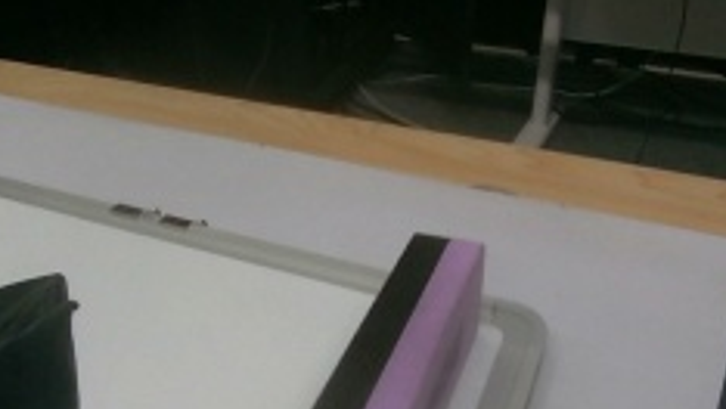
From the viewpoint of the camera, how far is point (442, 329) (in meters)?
0.226

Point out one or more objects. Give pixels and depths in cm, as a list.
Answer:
- eraser (392, 376): 20.8 cm

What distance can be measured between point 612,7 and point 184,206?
1460 mm

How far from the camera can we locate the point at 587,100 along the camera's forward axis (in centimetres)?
200.2

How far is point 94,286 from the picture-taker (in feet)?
1.059

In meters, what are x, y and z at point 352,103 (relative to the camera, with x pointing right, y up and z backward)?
(-0.035, 0.290, -2.010)

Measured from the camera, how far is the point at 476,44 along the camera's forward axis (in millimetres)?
2031

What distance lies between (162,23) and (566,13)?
0.959m

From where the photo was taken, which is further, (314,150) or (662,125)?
(662,125)

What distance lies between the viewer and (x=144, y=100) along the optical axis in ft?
1.896

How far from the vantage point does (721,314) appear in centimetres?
31.0

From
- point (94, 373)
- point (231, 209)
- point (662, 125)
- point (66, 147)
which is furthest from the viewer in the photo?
point (662, 125)

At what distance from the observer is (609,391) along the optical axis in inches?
10.72

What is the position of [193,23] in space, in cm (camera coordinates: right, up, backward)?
(-40.6, 43.1, -163.7)

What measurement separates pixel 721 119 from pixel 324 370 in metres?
1.897

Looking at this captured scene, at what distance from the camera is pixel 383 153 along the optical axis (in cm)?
48.4

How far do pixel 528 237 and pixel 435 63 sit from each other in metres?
1.885

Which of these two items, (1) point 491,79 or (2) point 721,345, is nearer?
(2) point 721,345
